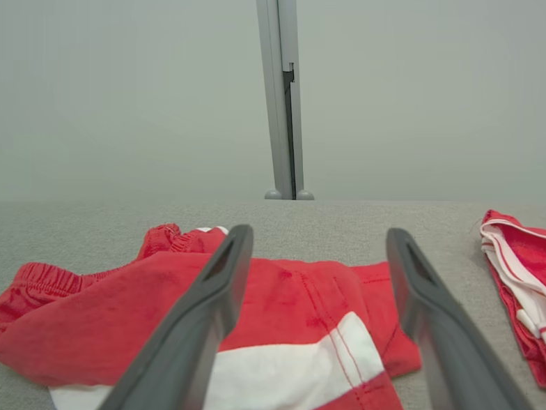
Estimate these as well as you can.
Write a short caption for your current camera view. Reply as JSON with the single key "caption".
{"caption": "Red and white fabric on a grey surface, seen between two gripper fingers"}

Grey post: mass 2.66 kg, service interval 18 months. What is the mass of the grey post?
The grey post has a mass of 2.66 kg.

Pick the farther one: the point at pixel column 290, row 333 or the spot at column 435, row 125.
The spot at column 435, row 125 lies farther out.

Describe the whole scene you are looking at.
A crumpled red and white piece of fabric with a gathered edge lies on a speckled grey surface, partly behind my two dark grey gripper fingers. Another red and white piece of fabric is at the right edge of the view. Behind the surface is a plain pale backdrop with a grey metal post standing near the middle.

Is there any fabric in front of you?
Yes, there is fabric lying on the surface in front of me.

